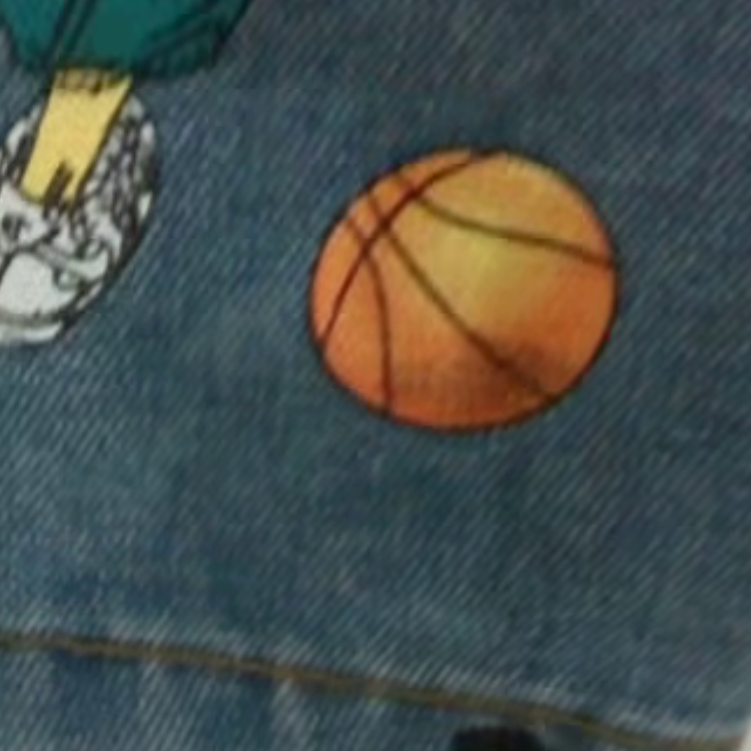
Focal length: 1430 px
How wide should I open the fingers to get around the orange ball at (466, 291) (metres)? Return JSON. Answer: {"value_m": 0.029}
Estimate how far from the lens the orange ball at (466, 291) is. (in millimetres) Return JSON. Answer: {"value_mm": 136}
